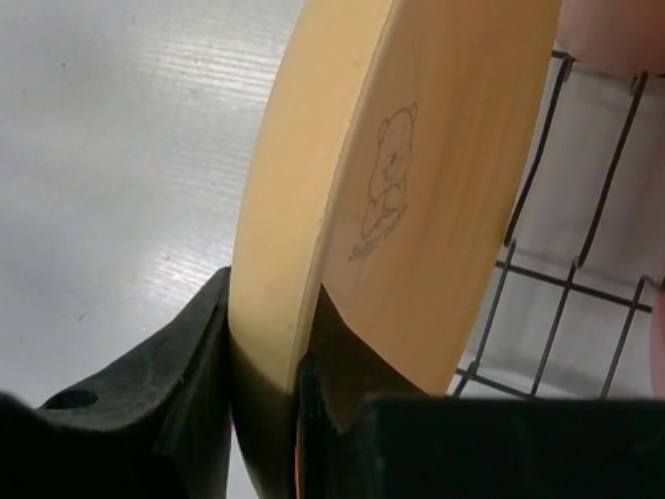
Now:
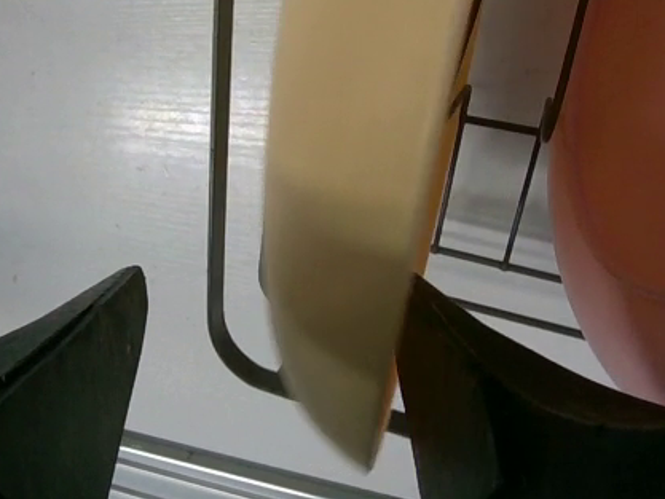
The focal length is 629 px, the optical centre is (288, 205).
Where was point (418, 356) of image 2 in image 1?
on the gripper
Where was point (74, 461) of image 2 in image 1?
on the gripper
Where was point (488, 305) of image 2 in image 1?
hidden
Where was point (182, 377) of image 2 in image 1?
hidden
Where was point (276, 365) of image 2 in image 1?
hidden
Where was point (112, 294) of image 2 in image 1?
on the gripper
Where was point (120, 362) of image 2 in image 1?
on the gripper
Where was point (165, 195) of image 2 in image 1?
hidden
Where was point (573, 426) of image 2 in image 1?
on the gripper
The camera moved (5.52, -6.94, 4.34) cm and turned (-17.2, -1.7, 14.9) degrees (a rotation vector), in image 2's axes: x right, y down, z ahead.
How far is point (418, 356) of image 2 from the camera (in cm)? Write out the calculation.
In image 1: it moves with the camera, so can't triangulate
Depth by eye ≈ 11.8 cm
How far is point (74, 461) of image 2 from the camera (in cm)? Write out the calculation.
In image 1: it moves with the camera, so can't triangulate
Depth by eye ≈ 10.3 cm
